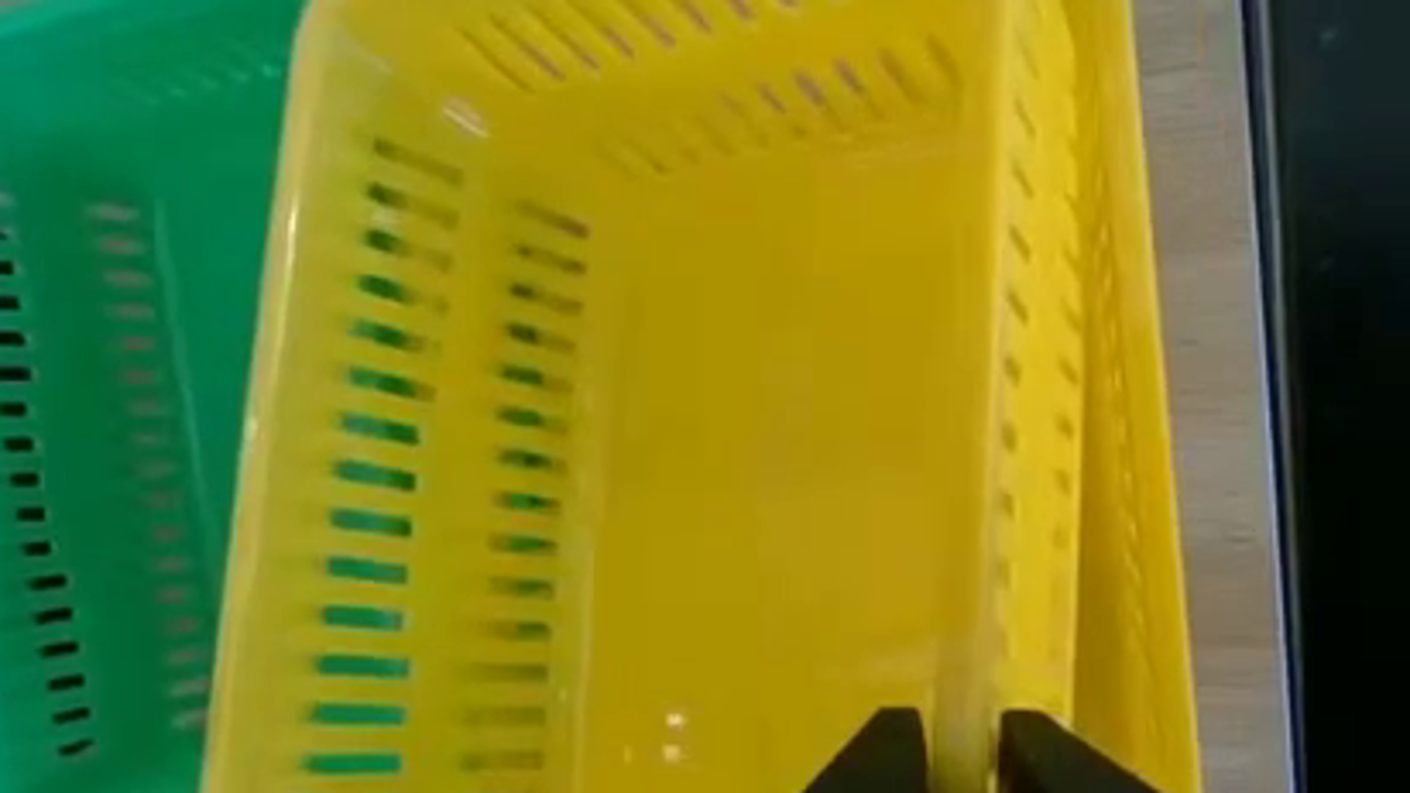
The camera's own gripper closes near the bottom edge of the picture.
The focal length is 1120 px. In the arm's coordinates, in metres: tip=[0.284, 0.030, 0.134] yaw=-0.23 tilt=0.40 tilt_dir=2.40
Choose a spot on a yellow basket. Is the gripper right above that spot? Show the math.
Yellow basket: at (680, 187)
Going straight down, the gripper lands at: (1141, 542)
Gap right in the picture: about -0.078 m
Gap up in the picture: about 0.068 m
Picture right, in the arm's axes = (cos(yaw), sin(yaw)) = (cos(-0.23), sin(-0.23)) = (0.974, -0.228)
Picture up, in the arm's axes = (-sin(yaw), cos(yaw)) = (0.228, 0.974)
Move = gap right * picture right + gap up * picture up = -0.078 * (0.974, -0.228) + 0.068 * (0.228, 0.974) = (-0.060, 0.084) m
Target = tip + move = (0.284, 0.030) + (-0.060, 0.084) = (0.224, 0.114) m
Distance to move = sqrt((-0.060)^2 + 0.084^2) = 0.103 m
Lined up (within 0.02 m)? 0.103 >= 0.02, so no
